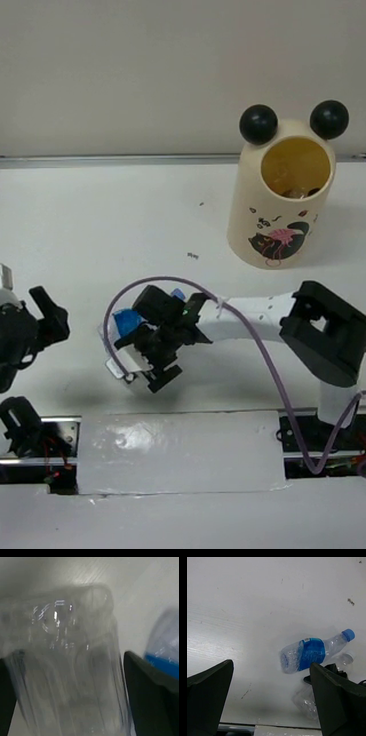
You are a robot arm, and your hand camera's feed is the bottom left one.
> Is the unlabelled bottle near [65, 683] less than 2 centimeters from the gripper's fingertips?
no
